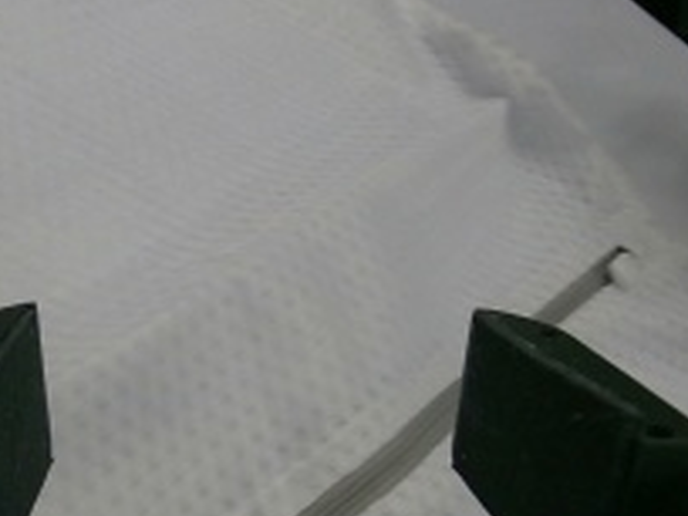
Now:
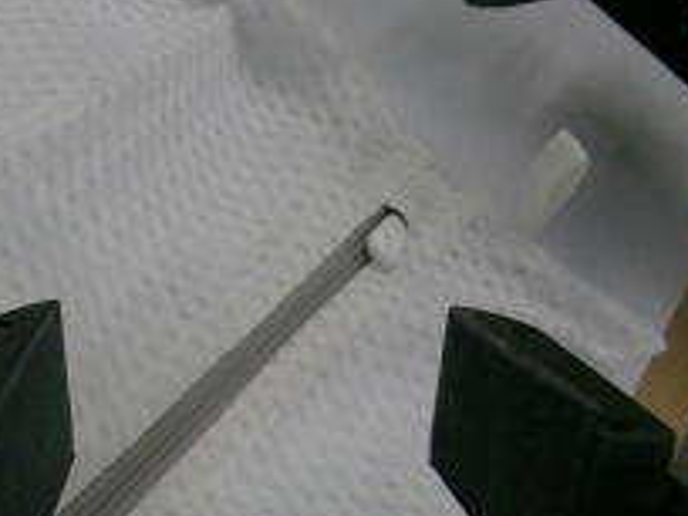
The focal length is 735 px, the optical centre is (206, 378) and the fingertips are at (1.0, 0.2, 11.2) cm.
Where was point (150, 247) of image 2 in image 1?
[442, 272]
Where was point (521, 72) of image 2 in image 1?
out of view
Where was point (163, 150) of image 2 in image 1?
[452, 202]
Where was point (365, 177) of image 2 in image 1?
[603, 224]
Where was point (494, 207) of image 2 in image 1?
out of view
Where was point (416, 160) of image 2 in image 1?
[641, 216]
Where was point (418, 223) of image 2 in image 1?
[643, 260]
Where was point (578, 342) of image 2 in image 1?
out of view
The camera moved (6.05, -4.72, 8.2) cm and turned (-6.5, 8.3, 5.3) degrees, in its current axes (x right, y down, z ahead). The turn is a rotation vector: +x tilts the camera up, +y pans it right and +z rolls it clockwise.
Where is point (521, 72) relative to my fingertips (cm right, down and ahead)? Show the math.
Same point in image 1: out of view, so can't triangulate
Depth by eye: about 28.9 cm
Right of the camera = (x - centre x) * depth / focal length = (521 - 206) * 28.9 / 735 = 12.4 cm
Down from the camera = (y - centre y) * depth / focal length = (72 - 378) * 28.9 / 735 = -12.0 cm
Offset = (right, down, depth) - fingertips = (12.4, -12.0, 28.9) - (1.0, 0.2, 11.2) = (11.4, -12.2, 17.7) cm
Between the fingers? no
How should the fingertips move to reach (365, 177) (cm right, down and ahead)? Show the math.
Same point in image 1: (603, 224)
Lens distortion: small
Without the rotation = (603, 224) rotated by (6.5, -8.3, -5.3) degrees = (466, 117)
Parallax in x = 466 - 365 = 101 px
Pixels from centre = 466 - 206 = 260 px
Depth = (focal length * move right - pixels from centre * move ahead) / parallax = (735 * 6.05 - 260 * 8.2) / 101 = (4446.75 - 2132) / 101 = 2314.75 / 101 = 22.9 cm
Right of the camera = (x - centre x) * depth / focal length = (365 - 206) * 22.9 / 735 = 5.0 cm
Down from the camera = (y - centre y) * depth / focal length = (177 - 378) * 22.9 / 735 = -6.3 cm
Offset = (right, down, depth) - fingertips = (5.0, -6.3, 22.9) - (1.0, 0.2, 11.2) = (4.0, -6.5, 11.7) cm
Between the fingers? no
